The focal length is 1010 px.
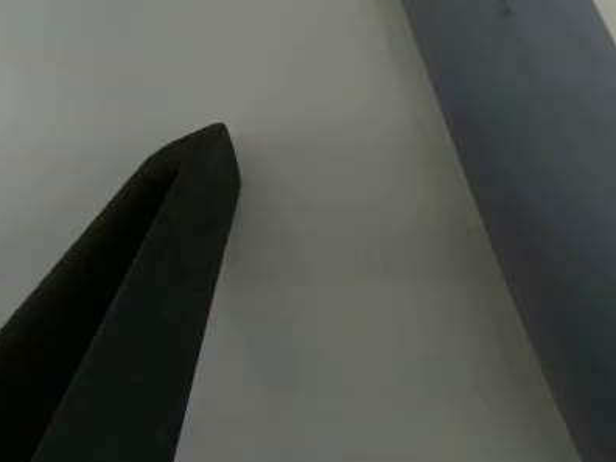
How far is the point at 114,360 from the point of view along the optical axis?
0.09 meters

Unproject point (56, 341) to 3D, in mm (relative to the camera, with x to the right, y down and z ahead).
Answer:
(-21, 10, 95)

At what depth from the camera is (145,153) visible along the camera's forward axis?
14.0 cm

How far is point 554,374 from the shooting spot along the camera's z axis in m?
0.12

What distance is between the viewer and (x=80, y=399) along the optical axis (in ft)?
0.28

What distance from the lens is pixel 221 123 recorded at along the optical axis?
134 mm

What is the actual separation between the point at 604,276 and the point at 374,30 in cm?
4.8

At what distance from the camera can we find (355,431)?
0.437 ft

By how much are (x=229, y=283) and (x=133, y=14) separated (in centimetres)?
3.8

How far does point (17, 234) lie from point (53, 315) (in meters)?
0.05

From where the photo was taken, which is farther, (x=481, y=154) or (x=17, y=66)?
(x=17, y=66)

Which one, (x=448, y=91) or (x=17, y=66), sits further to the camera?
(x=17, y=66)

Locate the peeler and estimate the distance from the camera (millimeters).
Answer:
[542, 122], 110 millimeters

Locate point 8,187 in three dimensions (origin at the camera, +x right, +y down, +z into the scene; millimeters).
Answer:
(-37, -6, 144)

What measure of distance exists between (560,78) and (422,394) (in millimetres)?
46

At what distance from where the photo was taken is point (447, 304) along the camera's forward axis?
131mm

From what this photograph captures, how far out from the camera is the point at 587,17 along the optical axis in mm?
111
